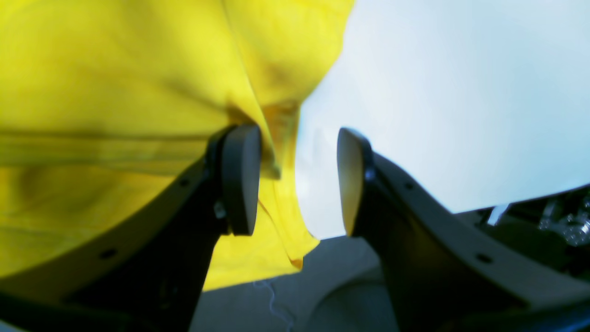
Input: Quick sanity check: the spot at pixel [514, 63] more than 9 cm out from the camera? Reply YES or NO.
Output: YES.
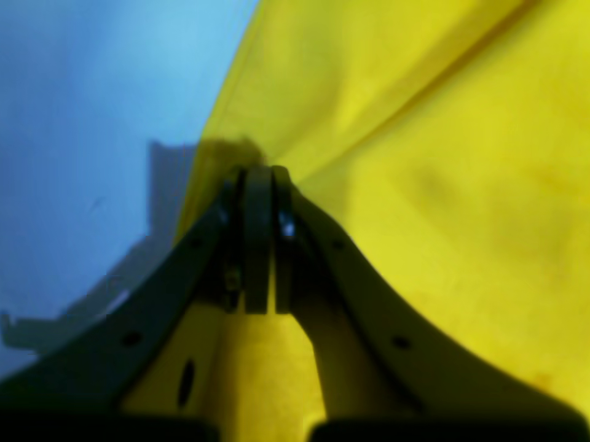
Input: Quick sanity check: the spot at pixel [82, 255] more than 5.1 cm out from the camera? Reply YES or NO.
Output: YES.
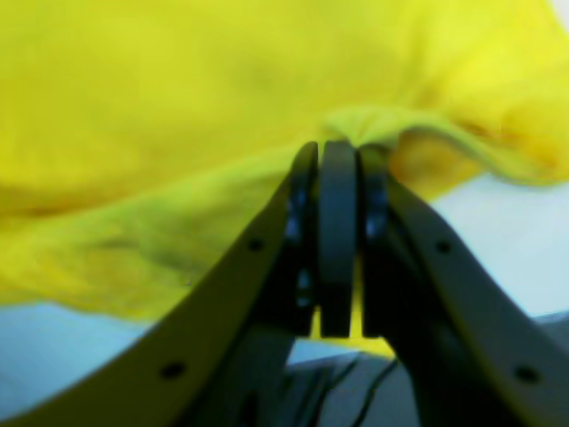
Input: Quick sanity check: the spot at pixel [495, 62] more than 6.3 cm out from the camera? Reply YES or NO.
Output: YES.
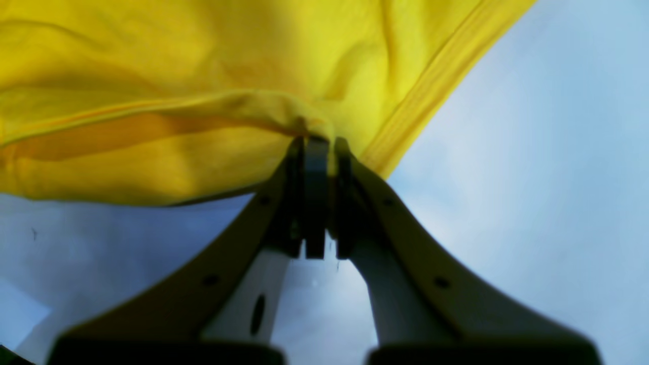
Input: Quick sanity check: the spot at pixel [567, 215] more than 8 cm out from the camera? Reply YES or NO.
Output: YES.
